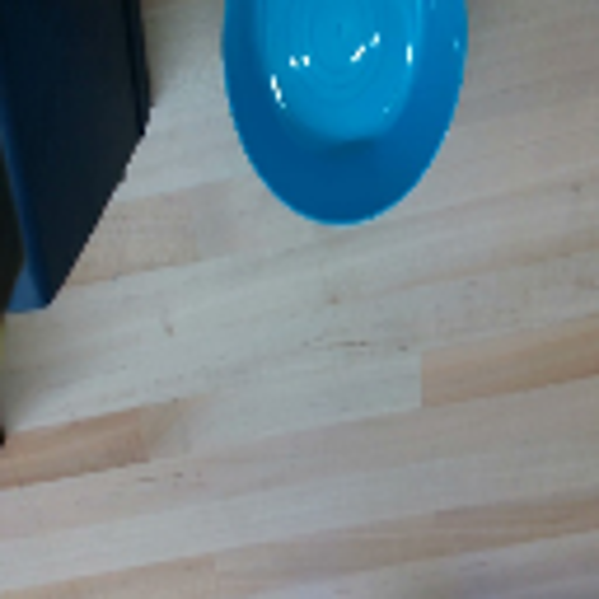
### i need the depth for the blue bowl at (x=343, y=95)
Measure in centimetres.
33 cm

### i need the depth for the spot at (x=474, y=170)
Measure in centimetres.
35 cm

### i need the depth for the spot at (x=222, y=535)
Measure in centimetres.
43 cm

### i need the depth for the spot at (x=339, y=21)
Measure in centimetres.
32 cm

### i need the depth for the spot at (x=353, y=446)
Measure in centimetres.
41 cm

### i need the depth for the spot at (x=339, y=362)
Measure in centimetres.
39 cm

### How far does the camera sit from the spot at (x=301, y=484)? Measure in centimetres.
42 cm

